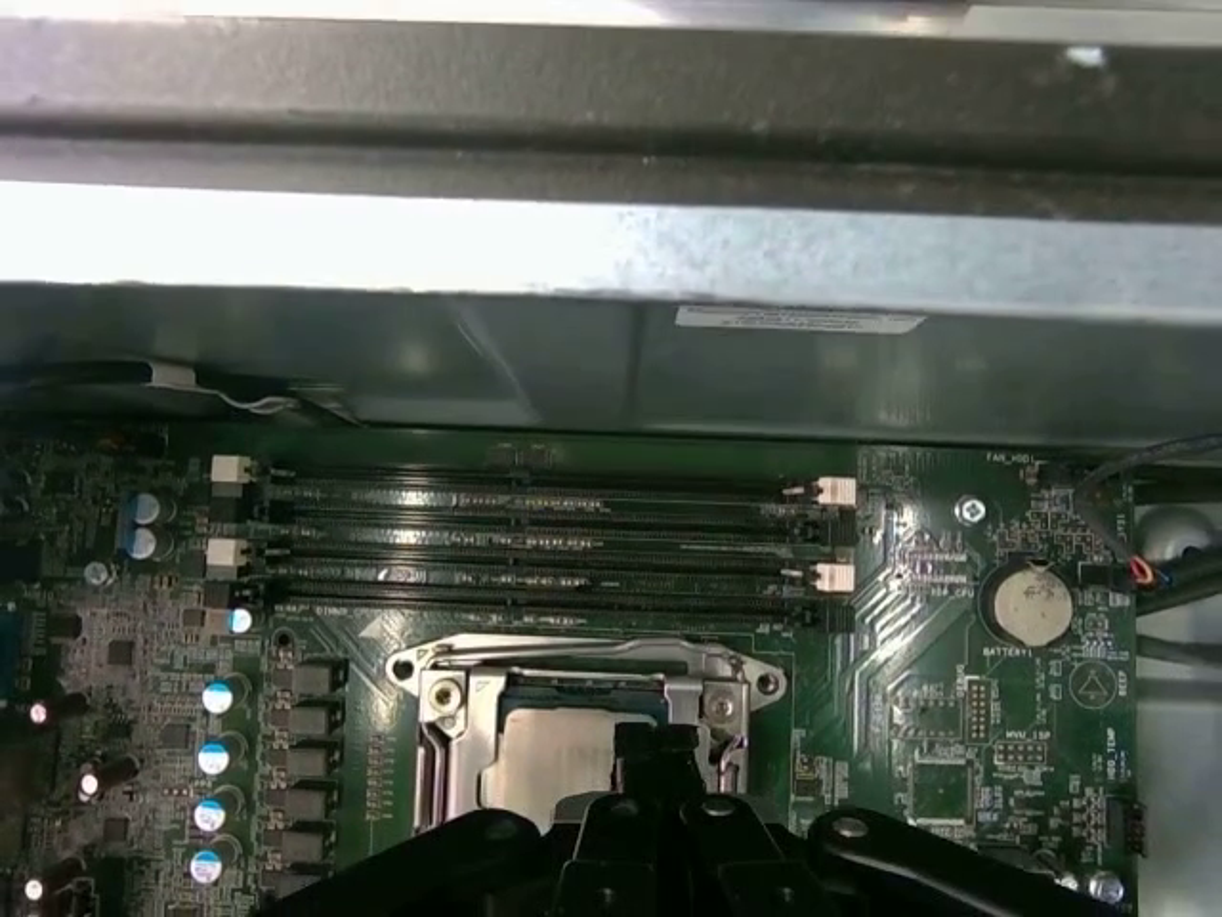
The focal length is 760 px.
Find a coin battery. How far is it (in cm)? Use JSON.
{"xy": [1033, 604], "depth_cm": 19.0}
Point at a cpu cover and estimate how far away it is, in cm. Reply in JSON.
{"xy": [585, 673], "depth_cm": 19.0}
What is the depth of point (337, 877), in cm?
9.5
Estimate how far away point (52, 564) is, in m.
0.20
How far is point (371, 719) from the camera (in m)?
0.19
